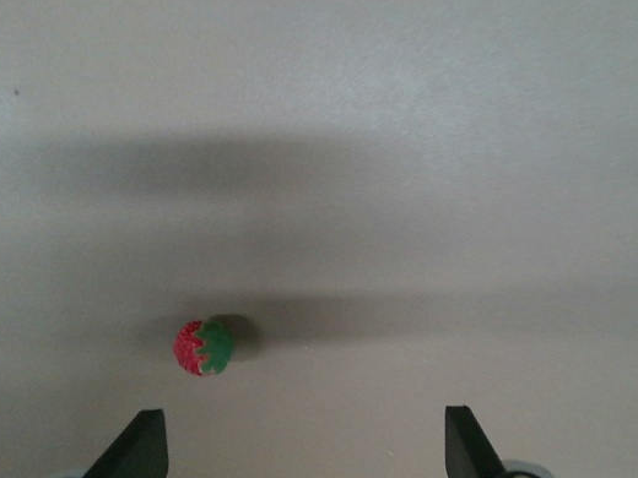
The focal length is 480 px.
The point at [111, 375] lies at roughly 289 mm from the camera.
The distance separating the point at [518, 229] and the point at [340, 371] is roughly 133 mm.
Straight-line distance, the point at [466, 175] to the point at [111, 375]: 239 mm.
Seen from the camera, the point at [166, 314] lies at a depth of 279 mm.
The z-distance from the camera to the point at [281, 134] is 253 mm.
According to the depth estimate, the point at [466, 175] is 256 mm from the camera.
